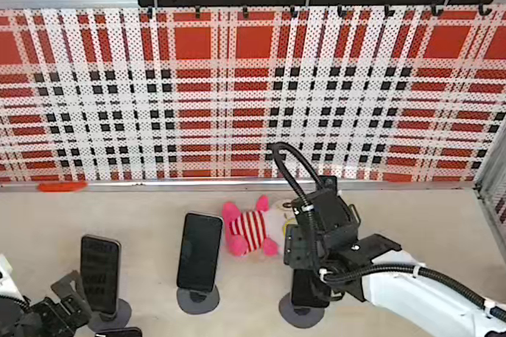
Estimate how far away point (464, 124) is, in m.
1.160
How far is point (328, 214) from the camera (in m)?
0.719
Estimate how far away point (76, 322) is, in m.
0.713
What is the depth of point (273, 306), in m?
1.029
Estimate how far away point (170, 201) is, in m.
1.199
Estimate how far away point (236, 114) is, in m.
1.154
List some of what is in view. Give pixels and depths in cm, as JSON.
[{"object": "grey phone stand", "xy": [121, 320], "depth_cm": 101.3}, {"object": "black phone", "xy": [101, 257], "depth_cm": 92.4}, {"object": "grey phone stand", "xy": [191, 301], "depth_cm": 103.8}, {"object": "black phone", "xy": [201, 239], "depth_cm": 94.6}, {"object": "grey phone stand", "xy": [302, 316], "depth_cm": 101.8}]
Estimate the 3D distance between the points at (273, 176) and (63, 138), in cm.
48.9
